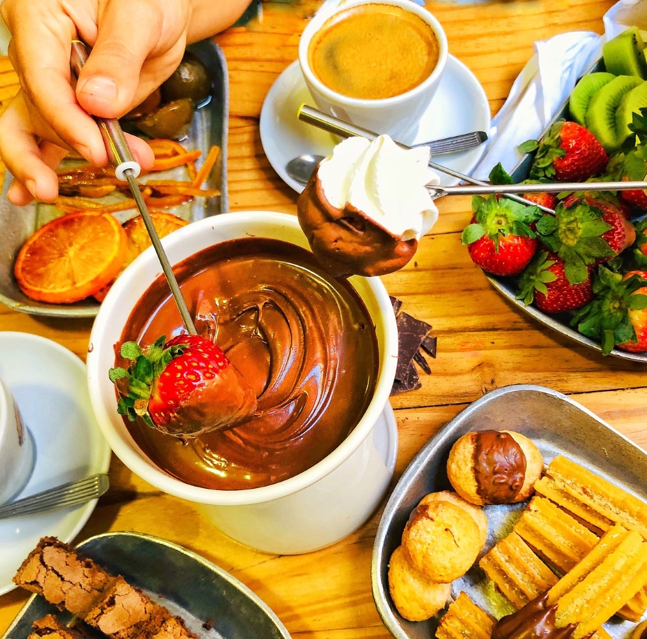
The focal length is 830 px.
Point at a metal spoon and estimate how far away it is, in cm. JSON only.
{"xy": [435, 146], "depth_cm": 49.5}
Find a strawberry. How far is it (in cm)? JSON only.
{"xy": [182, 386], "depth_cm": 30.6}
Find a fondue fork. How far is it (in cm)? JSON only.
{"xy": [129, 175], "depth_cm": 33.7}
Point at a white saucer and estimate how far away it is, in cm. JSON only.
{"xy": [435, 122], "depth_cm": 52.3}
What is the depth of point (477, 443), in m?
0.414
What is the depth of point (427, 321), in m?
0.475
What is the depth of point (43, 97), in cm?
41.1
